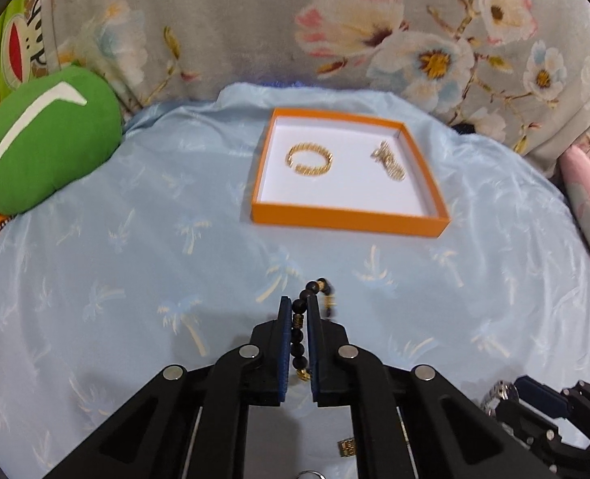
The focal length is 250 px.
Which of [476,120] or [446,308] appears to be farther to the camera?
[476,120]

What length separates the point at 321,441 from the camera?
0.12 meters

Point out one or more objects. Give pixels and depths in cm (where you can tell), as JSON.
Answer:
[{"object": "green cushion", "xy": [43, 154]}, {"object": "orange tray", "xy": [349, 219], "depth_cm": 23.3}, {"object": "gold bracelet", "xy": [310, 160]}]

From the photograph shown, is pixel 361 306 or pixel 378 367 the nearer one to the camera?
pixel 378 367

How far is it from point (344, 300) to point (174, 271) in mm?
145

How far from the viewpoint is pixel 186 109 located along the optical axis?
1.243 feet

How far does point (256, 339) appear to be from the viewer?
89mm

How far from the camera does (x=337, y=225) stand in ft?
0.79

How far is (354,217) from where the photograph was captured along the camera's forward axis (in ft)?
0.76

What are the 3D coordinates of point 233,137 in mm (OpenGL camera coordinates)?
(-93, 152, -344)

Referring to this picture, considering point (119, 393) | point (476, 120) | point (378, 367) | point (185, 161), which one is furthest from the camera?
point (476, 120)

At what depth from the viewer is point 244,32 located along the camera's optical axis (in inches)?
11.84

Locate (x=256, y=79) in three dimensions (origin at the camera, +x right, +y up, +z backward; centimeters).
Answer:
(-7.2, 29.2, -38.4)

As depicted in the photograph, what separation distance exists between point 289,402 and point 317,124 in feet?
1.19

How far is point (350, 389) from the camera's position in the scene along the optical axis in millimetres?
66

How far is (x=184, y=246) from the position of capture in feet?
0.71

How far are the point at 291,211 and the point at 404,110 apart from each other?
0.32 meters
